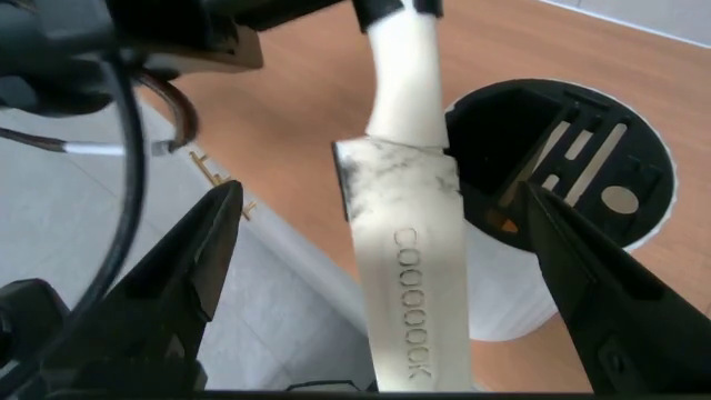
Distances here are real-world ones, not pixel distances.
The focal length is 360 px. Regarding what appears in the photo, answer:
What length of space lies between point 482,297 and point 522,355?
129mm

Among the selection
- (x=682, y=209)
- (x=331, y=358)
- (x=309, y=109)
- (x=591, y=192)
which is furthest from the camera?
(x=331, y=358)

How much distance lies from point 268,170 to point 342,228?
0.16m

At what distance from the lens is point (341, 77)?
2.126 feet

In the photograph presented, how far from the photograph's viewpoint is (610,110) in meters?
0.24

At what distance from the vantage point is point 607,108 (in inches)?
9.53

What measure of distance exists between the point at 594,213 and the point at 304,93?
1.699ft

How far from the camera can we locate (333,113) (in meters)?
0.60

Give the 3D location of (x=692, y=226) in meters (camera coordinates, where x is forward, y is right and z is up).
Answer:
(0.419, 0.395, -0.032)

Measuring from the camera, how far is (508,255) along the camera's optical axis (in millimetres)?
219

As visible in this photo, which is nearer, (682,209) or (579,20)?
(682,209)

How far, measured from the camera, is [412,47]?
11.3 cm

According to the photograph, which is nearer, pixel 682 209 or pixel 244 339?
pixel 682 209

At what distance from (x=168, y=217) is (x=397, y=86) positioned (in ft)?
4.21

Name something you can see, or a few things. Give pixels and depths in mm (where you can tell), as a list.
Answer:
- white cylindrical holder (506, 291): 262 mm
- flat white blade (401, 267)

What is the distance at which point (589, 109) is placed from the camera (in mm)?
243

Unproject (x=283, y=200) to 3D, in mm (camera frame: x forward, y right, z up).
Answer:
(508, -97, -2)

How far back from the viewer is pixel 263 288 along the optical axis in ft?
4.46
